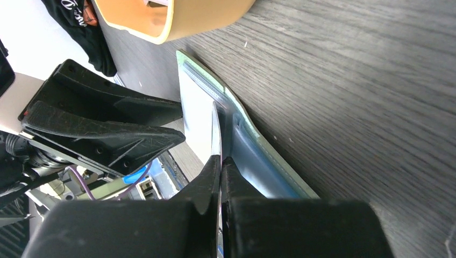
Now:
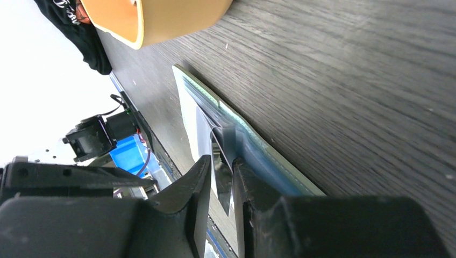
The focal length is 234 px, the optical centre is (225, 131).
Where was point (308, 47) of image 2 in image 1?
[338, 43]
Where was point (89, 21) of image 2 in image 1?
[96, 23]
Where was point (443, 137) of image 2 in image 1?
out of view
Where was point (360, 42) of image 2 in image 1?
[397, 36]
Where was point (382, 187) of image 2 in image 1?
[413, 187]
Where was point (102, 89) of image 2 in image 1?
hidden
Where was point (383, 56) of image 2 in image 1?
[423, 50]
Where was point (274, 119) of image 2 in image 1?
[294, 118]
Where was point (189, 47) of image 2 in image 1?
[203, 47]
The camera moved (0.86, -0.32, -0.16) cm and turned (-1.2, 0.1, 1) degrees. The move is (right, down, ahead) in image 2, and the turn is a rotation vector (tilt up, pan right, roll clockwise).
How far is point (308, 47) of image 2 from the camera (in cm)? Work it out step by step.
In image 1: (338, 43)
Lens distortion: small
Corrected for the turn = (338, 43) rotated by (1.2, -0.1, -1) degrees = (337, 35)
Parallax in x = 337 − 308 = 29 px
Pixels from centre = 337 − 225 = 112 px
Depth = (focal length × move right − pixels from centre × move ahead) / parallax = (234 × 0.86 − 112 × (-0.16)) / 29 = (201.24 − (-17.92)) / 29 = 219.16 / 29 = 7.6 cm
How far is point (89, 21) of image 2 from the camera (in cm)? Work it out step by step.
In image 1: (96, 23)
Lens distortion: small
Corrected for the turn = (96, 23) rotated by (1.2, -0.1, -1) degrees = (92, 19)
Parallax in x = 92 − 89 = 3 px, too small to triangulate
Depth by eye ≈ 55.0 cm
